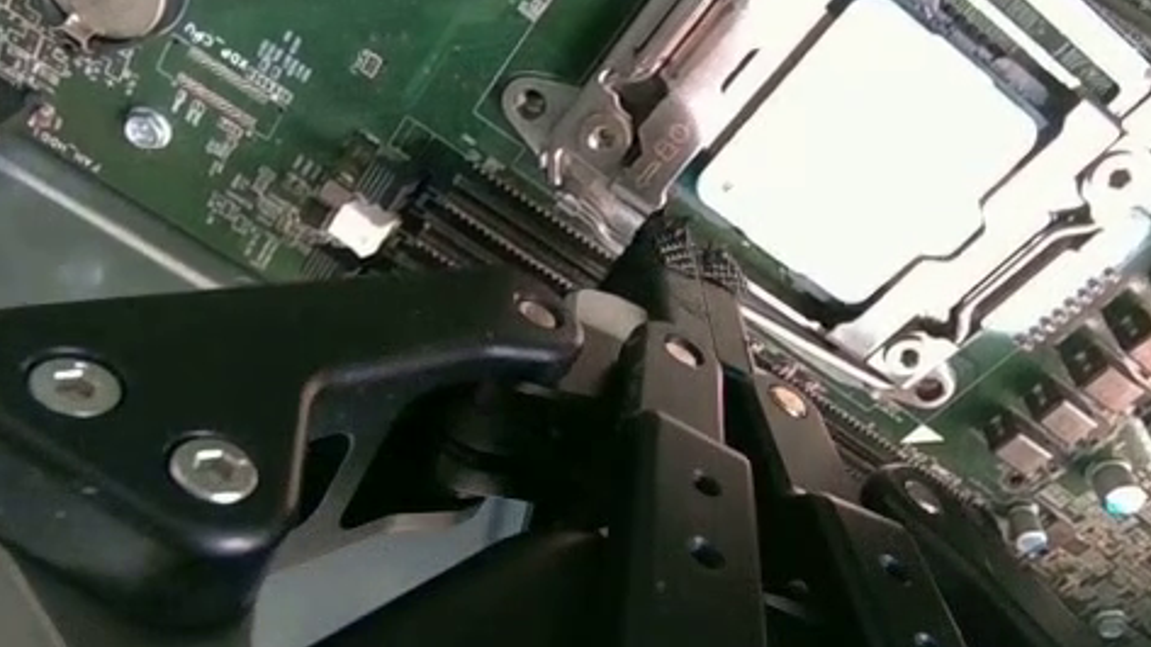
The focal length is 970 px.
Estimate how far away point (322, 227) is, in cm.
17.9
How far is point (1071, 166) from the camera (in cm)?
15.3
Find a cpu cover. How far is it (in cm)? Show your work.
Position in the image: (869, 164)
Opposite edges: (784, 262), (965, 58)
Size in the image = sqrt((965 - 784)^2 + (262 - 58)^2) = 273 px
True size: about 4.3 cm
Depth = focal length * true size / size in the image = 970 * 4.3 / 273 = 15.3 cm
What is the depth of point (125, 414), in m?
0.071
